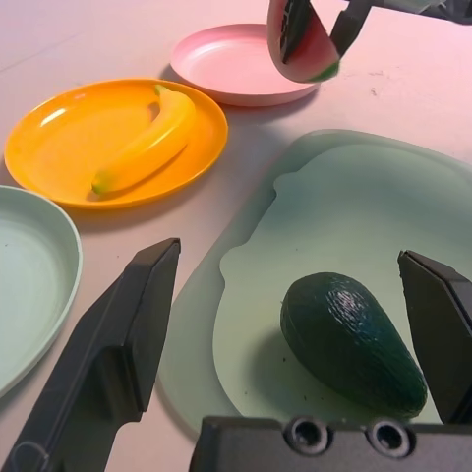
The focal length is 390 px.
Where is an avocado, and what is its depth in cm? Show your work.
Position in the image: (337, 328)
Opposite edges: (315, 377), (391, 323)
Size in pixels = √((391 − 315)² + (377 − 323)²) = 93 px
True size ≈ 4.6 cm
Distance = focal length × true size ÷ size in pixels = 390 × 4.6 ÷ 93 = 19.3 cm
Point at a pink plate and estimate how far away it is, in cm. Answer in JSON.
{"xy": [225, 61], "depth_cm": 47.7}
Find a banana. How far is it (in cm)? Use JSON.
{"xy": [162, 142], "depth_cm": 32.9}
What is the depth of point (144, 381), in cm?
8.8
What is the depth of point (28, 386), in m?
0.21
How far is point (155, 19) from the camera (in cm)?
53.8
